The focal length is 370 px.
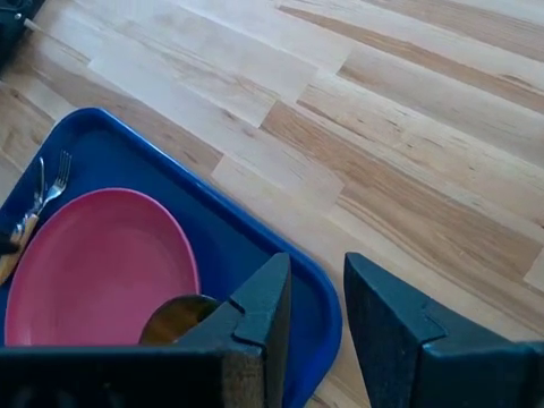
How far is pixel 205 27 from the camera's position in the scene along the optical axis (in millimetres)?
474

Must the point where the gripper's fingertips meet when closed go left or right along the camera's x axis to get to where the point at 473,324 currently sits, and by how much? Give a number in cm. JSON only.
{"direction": "right", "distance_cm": 2.1}

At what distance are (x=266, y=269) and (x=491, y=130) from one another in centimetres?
31.1

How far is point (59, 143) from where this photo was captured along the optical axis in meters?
0.508

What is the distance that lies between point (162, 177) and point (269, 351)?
1.340 feet

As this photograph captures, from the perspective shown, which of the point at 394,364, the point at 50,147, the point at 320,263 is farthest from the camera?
the point at 50,147

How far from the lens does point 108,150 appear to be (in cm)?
48.7

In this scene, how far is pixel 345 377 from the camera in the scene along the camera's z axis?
1.049 feet

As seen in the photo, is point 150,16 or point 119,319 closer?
point 119,319

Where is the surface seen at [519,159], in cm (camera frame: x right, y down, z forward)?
(21.2, -3.8, 30.6)

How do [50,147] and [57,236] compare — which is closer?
[57,236]

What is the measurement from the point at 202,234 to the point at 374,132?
8.28 inches

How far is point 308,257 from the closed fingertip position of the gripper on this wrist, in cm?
25.1

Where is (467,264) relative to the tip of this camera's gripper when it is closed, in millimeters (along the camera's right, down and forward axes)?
(150, 32, 195)

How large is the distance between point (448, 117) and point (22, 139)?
0.580 m

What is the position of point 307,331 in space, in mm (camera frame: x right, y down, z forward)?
(33, 118, 340)

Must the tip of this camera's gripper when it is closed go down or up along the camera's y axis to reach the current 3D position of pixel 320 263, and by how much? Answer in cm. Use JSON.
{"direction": "down", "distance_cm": 3.8}

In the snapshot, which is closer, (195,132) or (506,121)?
(506,121)

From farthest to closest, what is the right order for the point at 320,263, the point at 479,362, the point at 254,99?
the point at 254,99 > the point at 320,263 > the point at 479,362

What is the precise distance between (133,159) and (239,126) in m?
0.148

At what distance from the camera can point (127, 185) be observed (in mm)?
462

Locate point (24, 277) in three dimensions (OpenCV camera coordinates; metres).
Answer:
(-0.295, 0.087, 0.446)

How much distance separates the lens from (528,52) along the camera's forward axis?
32.2 centimetres

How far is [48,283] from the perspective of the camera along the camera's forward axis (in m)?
0.454

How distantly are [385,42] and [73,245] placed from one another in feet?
1.402

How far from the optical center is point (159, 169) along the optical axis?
446 millimetres

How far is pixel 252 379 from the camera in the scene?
47mm
